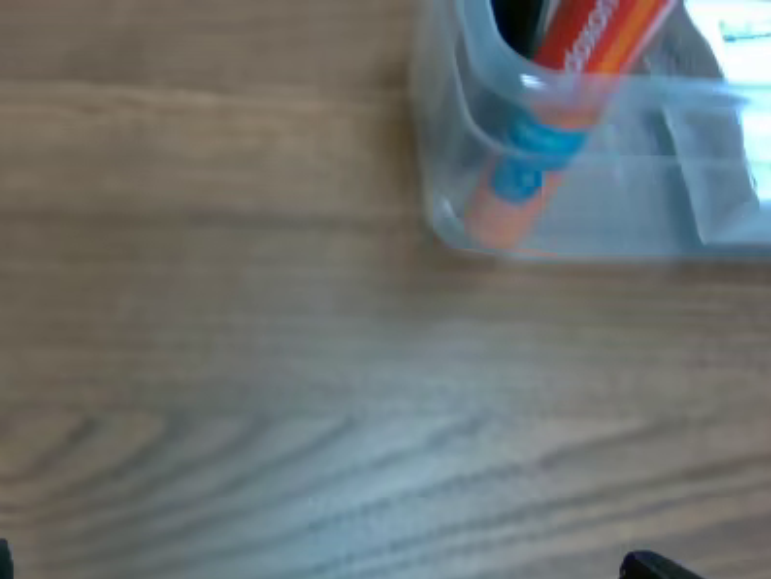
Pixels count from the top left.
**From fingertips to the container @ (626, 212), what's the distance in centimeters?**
~25.2 centimeters.

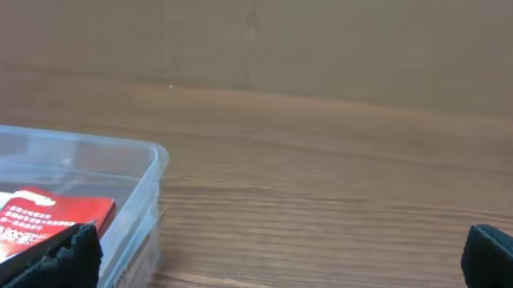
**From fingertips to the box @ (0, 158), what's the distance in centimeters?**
~31.8 centimeters.

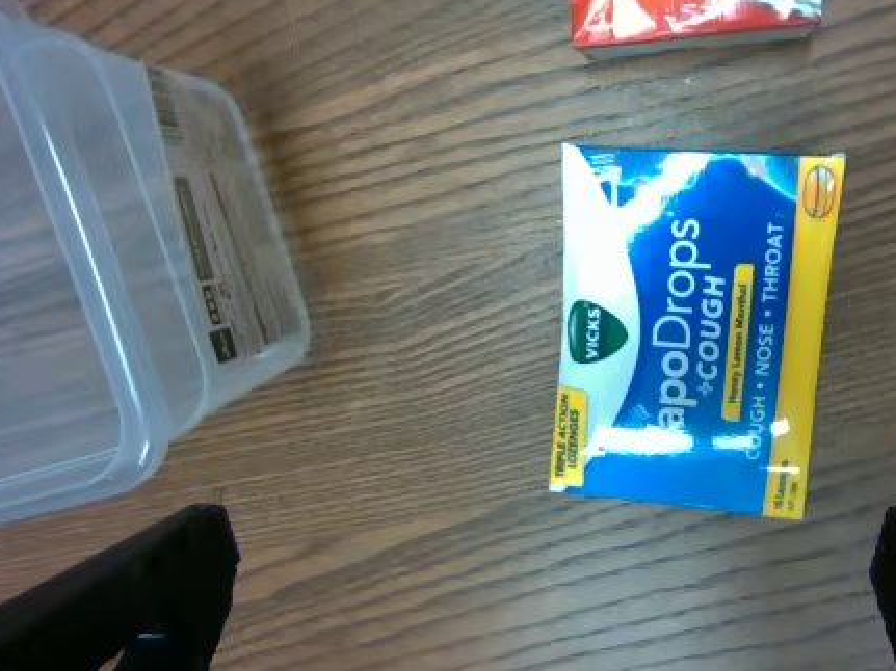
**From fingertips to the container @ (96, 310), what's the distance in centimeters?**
~12.9 centimeters.

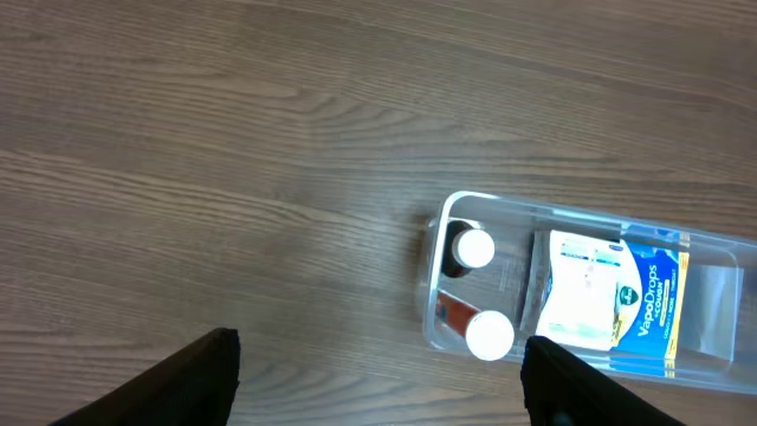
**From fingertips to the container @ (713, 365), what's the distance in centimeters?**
~44.3 centimeters.

